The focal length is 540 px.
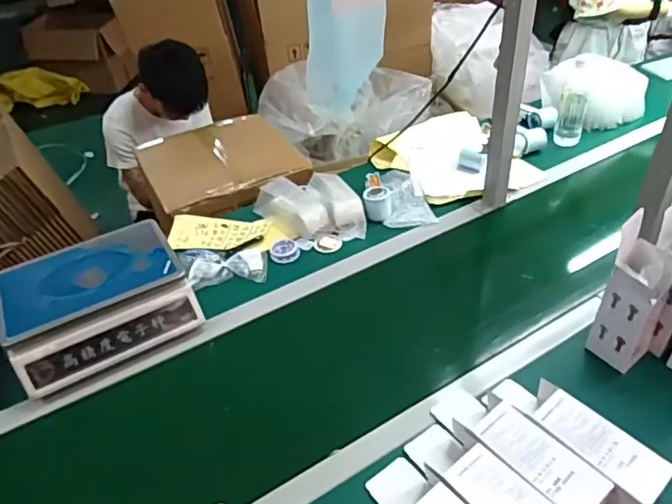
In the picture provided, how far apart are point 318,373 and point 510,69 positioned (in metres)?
0.898

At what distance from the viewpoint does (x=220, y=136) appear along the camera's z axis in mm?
1550

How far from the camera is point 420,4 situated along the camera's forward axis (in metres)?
2.399

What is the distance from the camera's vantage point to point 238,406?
138.4 cm

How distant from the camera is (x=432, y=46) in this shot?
8.309ft

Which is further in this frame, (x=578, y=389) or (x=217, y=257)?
(x=217, y=257)

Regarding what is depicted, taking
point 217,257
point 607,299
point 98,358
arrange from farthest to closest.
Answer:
point 217,257
point 98,358
point 607,299

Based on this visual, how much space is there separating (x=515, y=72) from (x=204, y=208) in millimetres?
756

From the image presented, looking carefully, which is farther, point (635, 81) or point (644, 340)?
point (635, 81)

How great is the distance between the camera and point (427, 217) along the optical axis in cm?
115.5

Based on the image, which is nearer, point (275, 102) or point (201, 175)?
point (201, 175)

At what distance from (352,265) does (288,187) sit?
0.266 metres

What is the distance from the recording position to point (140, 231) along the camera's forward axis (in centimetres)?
100.6

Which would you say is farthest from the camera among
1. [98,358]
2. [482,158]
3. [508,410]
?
[482,158]

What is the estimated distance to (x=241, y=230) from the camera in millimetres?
1181

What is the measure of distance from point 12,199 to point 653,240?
1500mm

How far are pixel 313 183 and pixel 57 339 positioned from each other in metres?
0.619

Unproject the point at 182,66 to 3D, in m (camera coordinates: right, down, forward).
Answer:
(-0.470, -0.570, 1.682)

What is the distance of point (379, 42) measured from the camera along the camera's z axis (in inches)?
24.33

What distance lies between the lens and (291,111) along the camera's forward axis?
205.4 centimetres

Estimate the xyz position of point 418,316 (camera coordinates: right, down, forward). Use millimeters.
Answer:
(222, 171, 1425)

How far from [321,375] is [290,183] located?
553mm

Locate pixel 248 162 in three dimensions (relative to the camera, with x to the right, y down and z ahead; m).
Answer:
(-0.229, -0.237, 1.436)
